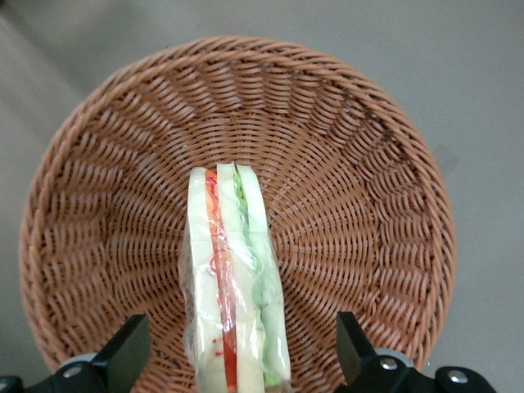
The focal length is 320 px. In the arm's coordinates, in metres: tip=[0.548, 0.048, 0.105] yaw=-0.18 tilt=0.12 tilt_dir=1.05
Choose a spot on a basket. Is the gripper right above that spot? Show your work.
Basket: pixel (359, 214)
Where the gripper would land: (241, 300)
Gap right in the image ≈ 0.094 m
Gap up in the image ≈ 0.035 m
Image right, in the arm's axes = (cos(yaw), sin(yaw)) = (cos(-0.18), sin(-0.18)) = (0.984, -0.179)
Image up, in the arm's axes = (-sin(yaw), cos(yaw)) = (0.179, 0.984)
Move = gap right * image right + gap up * image up = 0.094 * (0.984, -0.179) + 0.035 * (0.179, 0.984) = (0.099, 0.018) m
Target = tip + move = (0.548, 0.048) + (0.099, 0.018) = (0.647, 0.066) m
Length of the move = sqrt(0.099^2 + 0.018^2) = 0.101 m
Lined up (within 0.02 m)? 0.101 >= 0.02, so no
